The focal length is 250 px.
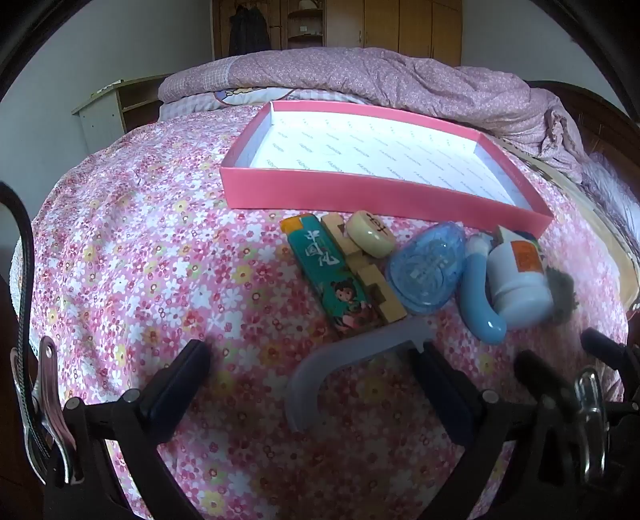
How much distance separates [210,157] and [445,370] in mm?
258

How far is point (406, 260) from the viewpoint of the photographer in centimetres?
12.6

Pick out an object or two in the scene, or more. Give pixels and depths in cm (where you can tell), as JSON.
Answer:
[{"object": "clear blue tape dispenser", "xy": [425, 271]}, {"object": "crumpled quilt", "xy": [359, 75], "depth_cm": 55.5}, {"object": "pink box", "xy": [359, 196], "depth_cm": 15.0}, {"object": "green lighter", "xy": [333, 277], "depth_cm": 12.1}]

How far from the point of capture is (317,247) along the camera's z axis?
0.132 meters

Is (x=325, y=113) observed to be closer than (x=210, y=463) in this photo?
No

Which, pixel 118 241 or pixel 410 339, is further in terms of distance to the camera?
pixel 118 241

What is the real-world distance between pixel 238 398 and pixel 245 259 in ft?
0.257

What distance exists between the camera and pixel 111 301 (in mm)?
120

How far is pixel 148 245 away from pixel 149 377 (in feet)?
0.318

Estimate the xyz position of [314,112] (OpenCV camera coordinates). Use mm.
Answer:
(6, -192, 245)

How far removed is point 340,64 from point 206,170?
0.683 meters

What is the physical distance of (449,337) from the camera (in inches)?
4.39

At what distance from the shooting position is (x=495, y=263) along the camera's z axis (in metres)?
0.114

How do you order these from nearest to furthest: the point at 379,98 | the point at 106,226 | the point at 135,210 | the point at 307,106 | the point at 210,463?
the point at 210,463, the point at 106,226, the point at 135,210, the point at 307,106, the point at 379,98

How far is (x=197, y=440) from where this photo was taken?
0.265 ft

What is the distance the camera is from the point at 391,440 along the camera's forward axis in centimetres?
8.2

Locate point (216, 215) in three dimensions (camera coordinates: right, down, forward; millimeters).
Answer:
(-67, -42, 164)

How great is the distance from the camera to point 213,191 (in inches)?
7.20
